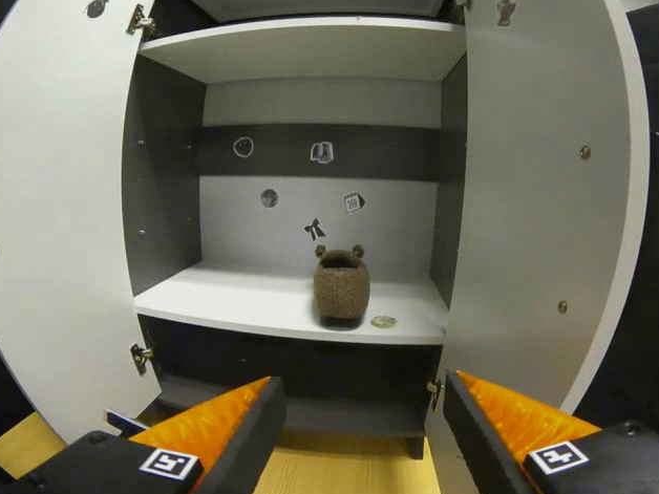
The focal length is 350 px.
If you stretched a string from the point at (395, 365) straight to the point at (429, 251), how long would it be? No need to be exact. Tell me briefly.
approx 275mm
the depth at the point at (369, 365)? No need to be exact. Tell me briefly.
Around 629mm.
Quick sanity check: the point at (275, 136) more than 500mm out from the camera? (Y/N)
Y
